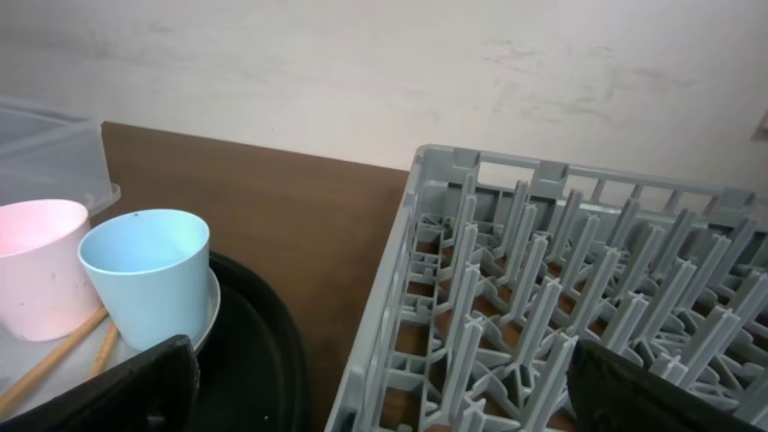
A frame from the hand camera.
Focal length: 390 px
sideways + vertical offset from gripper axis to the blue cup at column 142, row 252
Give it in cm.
In the gripper's frame, pointing the fingers straight at the blue cup at column 142, row 252 calls for a shift of 18.8 centimeters to the left and 8.2 centimeters down.
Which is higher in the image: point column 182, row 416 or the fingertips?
In the image, the fingertips appear higher than point column 182, row 416.
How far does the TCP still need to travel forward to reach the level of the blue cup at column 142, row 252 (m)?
0.191 meters forward.
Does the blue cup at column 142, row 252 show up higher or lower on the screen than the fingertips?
The blue cup at column 142, row 252 is higher in the picture.
